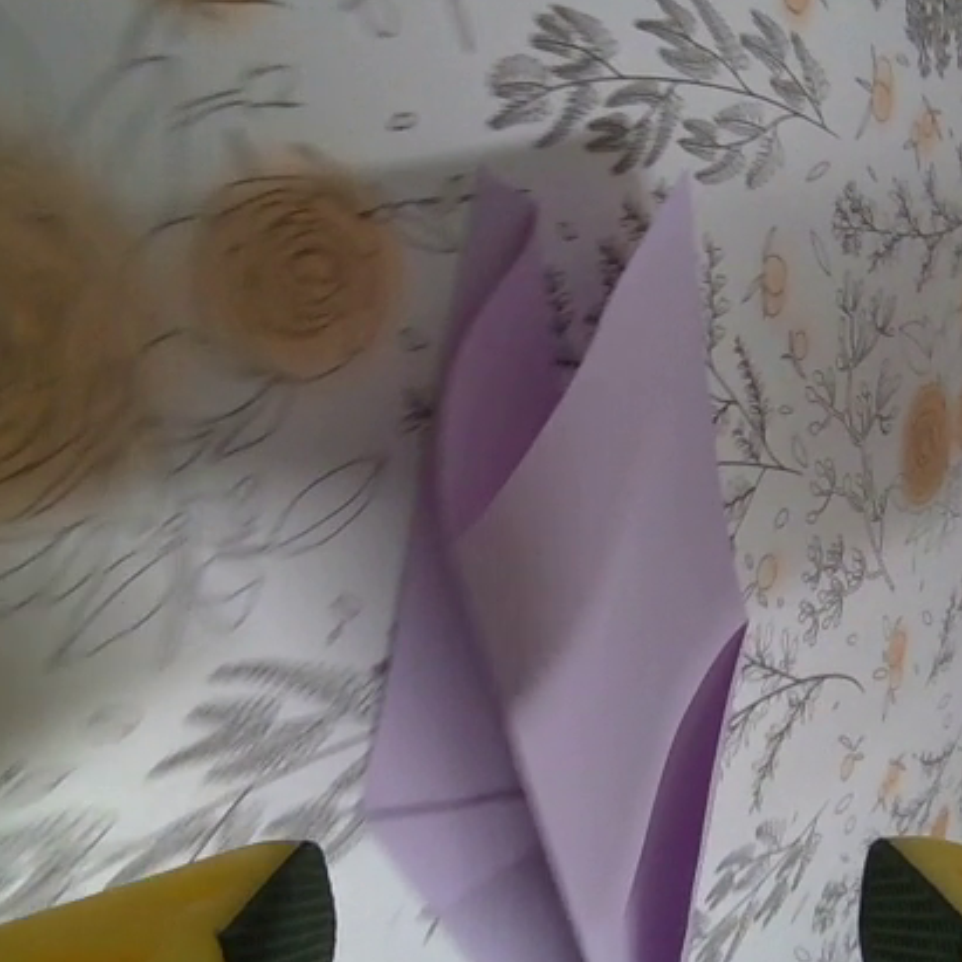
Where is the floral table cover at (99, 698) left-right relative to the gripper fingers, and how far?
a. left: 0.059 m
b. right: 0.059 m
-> a.
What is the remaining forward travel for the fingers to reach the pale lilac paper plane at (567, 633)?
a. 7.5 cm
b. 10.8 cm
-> a.
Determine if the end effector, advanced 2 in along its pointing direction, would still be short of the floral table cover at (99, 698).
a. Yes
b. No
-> b.
